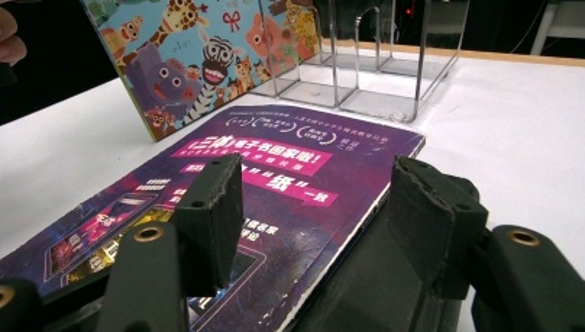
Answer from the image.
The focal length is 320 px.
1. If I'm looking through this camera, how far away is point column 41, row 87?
94.1 cm.
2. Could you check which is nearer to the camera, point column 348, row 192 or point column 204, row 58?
Point column 348, row 192.
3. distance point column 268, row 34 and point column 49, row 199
25.7 cm.
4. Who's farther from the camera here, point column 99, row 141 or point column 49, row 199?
Point column 99, row 141.
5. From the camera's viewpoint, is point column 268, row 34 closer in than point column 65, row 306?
No.
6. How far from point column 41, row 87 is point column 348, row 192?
113.4 cm.
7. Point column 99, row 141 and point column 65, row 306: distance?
33.7 cm.
